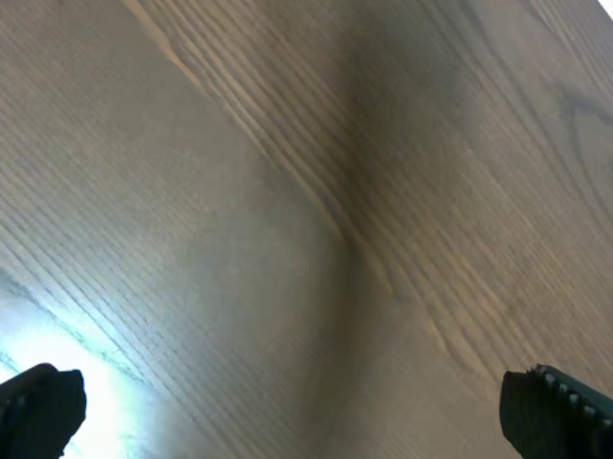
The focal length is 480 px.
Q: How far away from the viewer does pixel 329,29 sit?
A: Approx. 15.4in
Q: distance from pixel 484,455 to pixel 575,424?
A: Approx. 15.6in
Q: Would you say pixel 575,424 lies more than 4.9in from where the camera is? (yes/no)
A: No
